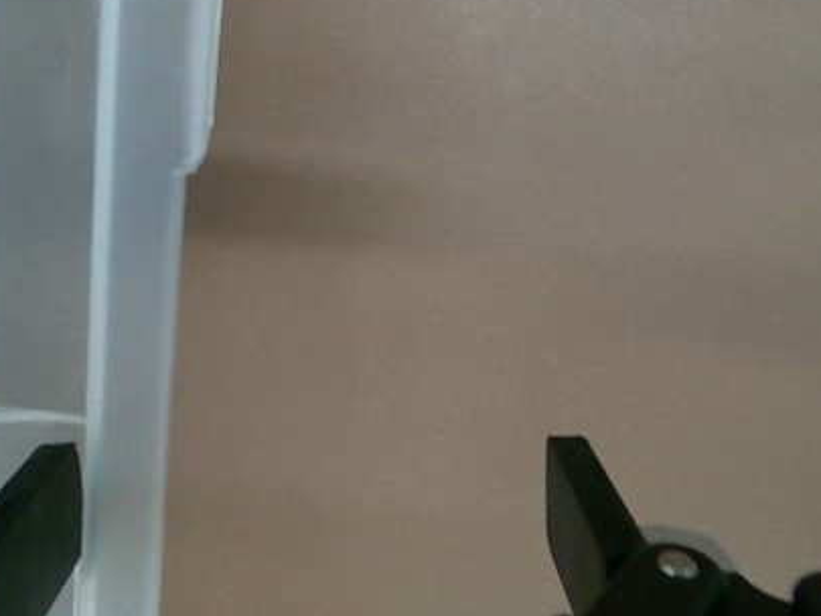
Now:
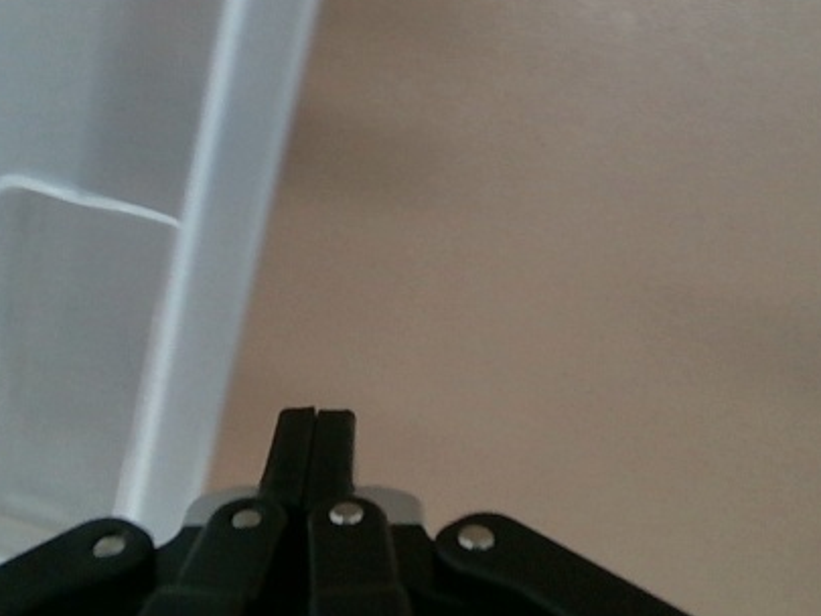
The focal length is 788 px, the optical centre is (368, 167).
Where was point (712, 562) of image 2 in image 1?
hidden
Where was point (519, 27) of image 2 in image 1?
[414, 109]
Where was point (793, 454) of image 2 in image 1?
[747, 469]
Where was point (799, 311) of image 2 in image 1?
[726, 332]
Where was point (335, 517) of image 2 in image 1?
on the gripper
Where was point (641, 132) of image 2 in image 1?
[548, 190]
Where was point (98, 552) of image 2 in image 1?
on the gripper
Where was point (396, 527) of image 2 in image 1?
on the gripper
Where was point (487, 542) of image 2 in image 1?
on the gripper
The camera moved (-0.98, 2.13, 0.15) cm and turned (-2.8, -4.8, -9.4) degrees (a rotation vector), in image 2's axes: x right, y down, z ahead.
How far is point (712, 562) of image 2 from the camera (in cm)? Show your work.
Same point in image 1: hidden, so can't triangulate
Depth ≈ 35.8 cm
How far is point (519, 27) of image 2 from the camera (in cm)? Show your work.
Same point in image 1: (414, 109)
Lens distortion: small
Corrected for the turn = (414, 109) rotated by (2.8, 4.8, 9.4) degrees = (493, 83)
Shift in y = 83 − 27 = 56 px
Pixels from centre = 83 − 167 = -84 px
Depth = (focal length × move down − pixels from centre × move ahead) / shift = (788 × 2.13 − (-84) × 0.15) / 56 = (1678.44 − (-12.6)) / 56 = 1691.04 / 56 = 30.2 cm
